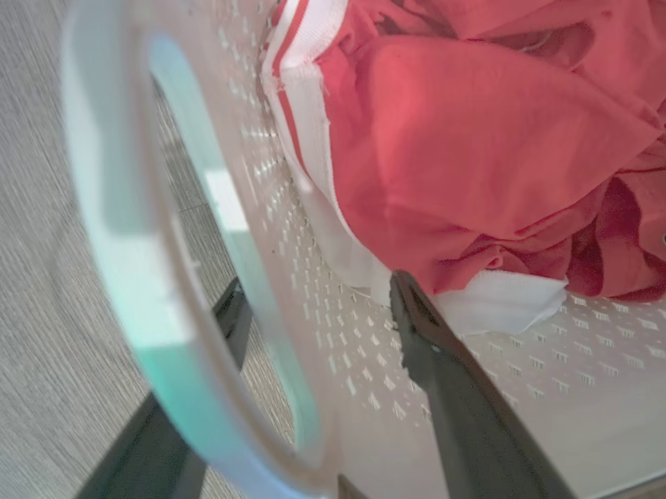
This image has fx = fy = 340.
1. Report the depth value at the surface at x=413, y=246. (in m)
approx. 0.157 m
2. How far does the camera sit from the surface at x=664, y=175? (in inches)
approx. 7.0 in
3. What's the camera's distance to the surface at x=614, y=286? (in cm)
approx. 17.1 cm
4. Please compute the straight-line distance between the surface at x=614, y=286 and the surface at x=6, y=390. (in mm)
approx. 390 mm
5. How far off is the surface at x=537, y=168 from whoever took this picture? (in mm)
approx. 152 mm
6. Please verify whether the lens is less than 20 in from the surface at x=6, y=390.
yes
